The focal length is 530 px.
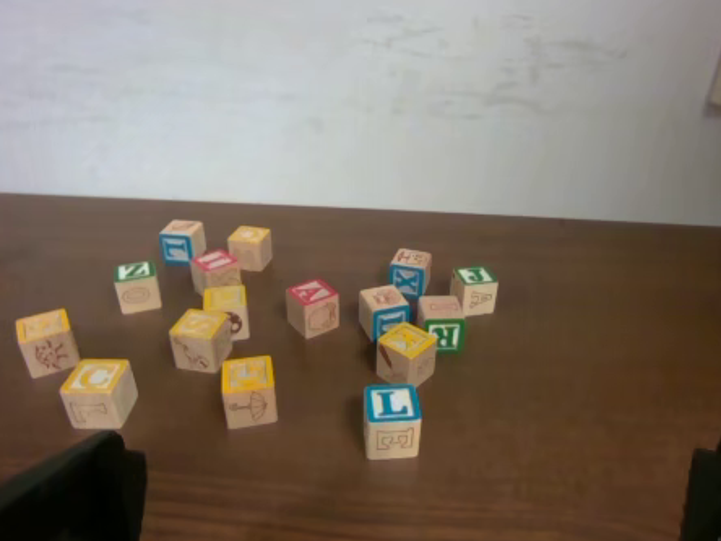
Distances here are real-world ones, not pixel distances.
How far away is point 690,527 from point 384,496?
0.720 ft

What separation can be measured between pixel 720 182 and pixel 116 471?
0.697m

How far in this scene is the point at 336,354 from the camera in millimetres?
396

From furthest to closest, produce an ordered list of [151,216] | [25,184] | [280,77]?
[25,184]
[151,216]
[280,77]

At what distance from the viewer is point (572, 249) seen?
0.555 m

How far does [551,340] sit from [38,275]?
0.456 m

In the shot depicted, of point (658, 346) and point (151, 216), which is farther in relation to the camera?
point (151, 216)

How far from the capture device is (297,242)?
56.2 cm

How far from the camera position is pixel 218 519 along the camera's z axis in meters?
0.276

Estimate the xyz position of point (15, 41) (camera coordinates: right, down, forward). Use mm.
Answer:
(-365, -243, 573)

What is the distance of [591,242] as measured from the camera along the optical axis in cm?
57.2

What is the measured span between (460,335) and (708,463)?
30.9 cm

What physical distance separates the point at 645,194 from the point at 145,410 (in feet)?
1.877

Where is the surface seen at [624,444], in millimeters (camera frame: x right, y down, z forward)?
(165, 108, 319)

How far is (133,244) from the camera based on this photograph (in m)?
0.553

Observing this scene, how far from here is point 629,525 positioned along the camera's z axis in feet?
0.888

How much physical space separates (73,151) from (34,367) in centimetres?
35.3

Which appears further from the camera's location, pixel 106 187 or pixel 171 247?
pixel 106 187

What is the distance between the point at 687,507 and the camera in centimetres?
9.0

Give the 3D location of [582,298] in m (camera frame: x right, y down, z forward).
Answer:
(0.202, 0.025, 0.469)

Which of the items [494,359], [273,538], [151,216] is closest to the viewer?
[273,538]

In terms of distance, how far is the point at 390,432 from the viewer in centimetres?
29.9

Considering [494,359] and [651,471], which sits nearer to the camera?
[651,471]
